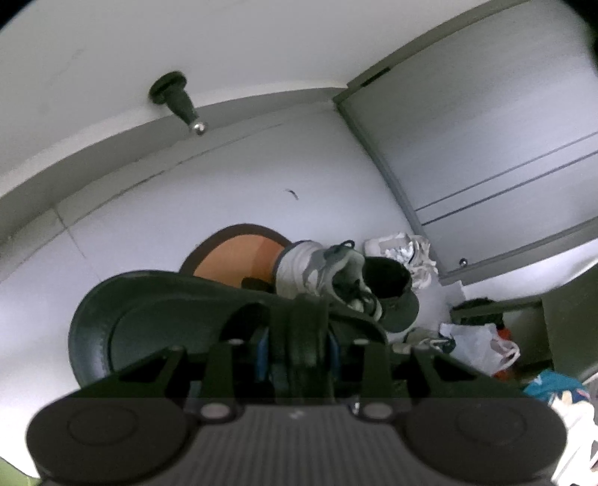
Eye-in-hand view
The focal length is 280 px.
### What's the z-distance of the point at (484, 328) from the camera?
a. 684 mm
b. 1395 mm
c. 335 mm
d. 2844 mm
a

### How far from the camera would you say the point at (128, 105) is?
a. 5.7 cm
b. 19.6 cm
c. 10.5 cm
b

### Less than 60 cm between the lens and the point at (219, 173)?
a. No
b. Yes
b

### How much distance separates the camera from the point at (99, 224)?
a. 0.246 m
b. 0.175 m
a

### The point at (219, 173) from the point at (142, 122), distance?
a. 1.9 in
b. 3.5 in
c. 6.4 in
c

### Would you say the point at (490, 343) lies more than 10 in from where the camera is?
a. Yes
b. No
a

